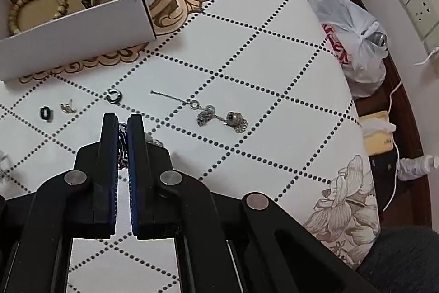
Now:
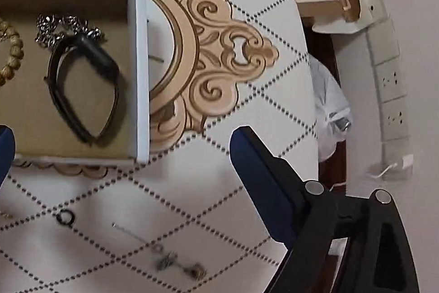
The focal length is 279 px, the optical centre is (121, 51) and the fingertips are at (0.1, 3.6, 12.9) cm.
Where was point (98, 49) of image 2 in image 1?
out of view
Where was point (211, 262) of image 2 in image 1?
[246, 112]
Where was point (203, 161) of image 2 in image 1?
[210, 29]
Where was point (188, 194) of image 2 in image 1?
[206, 55]
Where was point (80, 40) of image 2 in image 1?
out of view
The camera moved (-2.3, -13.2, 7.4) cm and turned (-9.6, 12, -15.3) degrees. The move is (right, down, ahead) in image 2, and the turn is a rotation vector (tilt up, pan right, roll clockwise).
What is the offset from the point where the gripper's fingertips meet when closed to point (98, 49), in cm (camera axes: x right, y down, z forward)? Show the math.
In image 1: out of view, so can't triangulate
Depth ≈ 18.4 cm
Right of the camera = (x - centre x) × depth / focal length = (98 - 121) × 18.4 / 279 = -1.5 cm
Down from the camera = (y - centre y) × depth / focal length = (49 - 51) × 18.4 / 279 = -0.1 cm
From the fingertips = (right, down, depth) - fingertips = (-1.5, -0.1, 18.4) - (0.1, 3.6, 12.9) = (-1.6, -3.7, 5.5) cm
Would closing now pinch that exact spot? no
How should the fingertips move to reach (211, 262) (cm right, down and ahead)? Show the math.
In image 1: (246, 112)
Lens distortion: too large to triangulate
Depth ≈ 16.3 cm
Right of the camera ≈ 7.0 cm
Down from the camera ≈ 16.5 cm
From the fingertips = (right, down, depth) - fingertips = (7.0, 16.5, 16.3) - (0.1, 3.6, 12.9) = (6.9, 12.9, 3.4) cm
Would closing now pinch that exact spot? no
